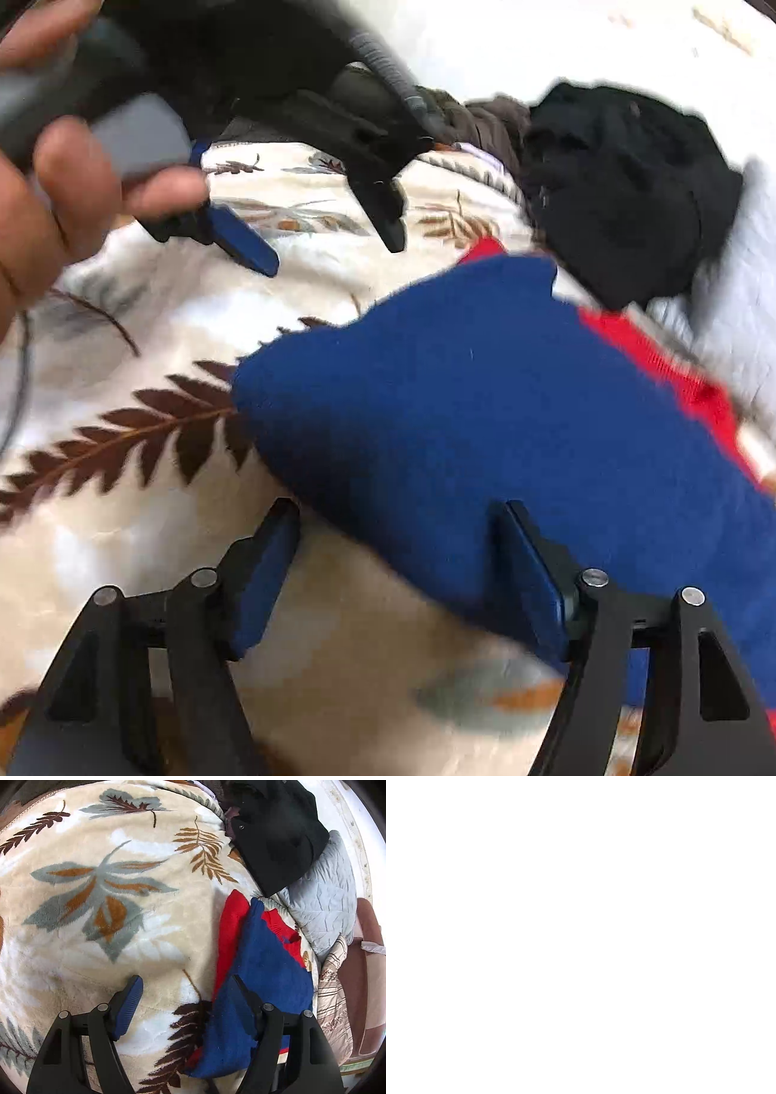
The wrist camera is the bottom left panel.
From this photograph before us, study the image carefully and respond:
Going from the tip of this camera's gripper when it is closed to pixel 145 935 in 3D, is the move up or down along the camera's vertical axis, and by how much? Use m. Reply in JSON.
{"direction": "up", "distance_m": 0.037}

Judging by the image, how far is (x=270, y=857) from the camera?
254mm

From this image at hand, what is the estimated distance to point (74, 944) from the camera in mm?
92

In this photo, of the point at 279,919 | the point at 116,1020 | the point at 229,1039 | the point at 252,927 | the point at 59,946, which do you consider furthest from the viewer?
the point at 279,919

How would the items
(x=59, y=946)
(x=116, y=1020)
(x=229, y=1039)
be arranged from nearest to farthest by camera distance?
(x=116, y=1020) → (x=59, y=946) → (x=229, y=1039)

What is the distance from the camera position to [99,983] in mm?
94

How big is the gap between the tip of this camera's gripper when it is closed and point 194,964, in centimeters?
2.6

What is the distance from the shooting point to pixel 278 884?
0.275m

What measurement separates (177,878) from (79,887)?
0.112 metres

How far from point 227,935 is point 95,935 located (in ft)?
0.445

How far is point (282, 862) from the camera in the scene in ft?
0.815

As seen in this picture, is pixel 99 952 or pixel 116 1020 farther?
pixel 99 952

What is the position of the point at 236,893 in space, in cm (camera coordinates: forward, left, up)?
(18.2, -6.7, 5.9)

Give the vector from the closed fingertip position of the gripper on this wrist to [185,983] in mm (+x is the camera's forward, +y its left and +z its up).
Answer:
(11, 0, -10)

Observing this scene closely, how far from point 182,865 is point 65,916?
0.147m

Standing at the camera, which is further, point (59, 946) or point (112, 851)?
point (112, 851)

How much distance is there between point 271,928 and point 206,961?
16.4 cm

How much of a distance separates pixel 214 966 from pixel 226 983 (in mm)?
35

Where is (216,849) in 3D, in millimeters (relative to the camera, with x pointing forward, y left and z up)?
(225, -54, 157)

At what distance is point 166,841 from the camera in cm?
18.4

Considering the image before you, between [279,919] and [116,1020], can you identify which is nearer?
[116,1020]

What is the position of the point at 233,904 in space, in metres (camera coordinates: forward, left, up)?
(0.177, -0.061, 0.042)

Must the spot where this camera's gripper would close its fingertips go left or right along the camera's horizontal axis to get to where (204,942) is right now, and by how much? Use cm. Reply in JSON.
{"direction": "right", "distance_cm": 2.2}

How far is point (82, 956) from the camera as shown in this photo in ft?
0.303

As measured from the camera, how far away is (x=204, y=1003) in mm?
147

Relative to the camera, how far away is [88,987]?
9.0cm

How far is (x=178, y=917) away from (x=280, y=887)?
0.272 metres
